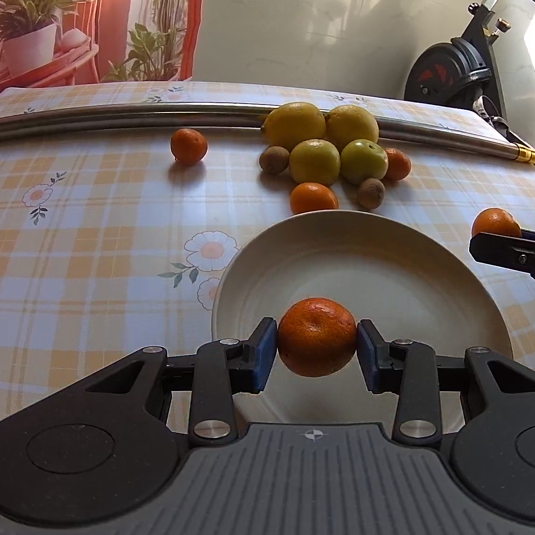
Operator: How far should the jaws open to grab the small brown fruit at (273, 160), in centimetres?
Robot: 2.8 cm
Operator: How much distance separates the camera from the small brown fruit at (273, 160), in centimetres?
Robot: 31.4 cm
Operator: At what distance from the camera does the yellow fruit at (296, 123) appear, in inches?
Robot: 12.8 in
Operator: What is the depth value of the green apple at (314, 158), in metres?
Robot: 0.296 m
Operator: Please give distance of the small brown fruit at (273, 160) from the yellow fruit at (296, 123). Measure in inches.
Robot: 1.9 in
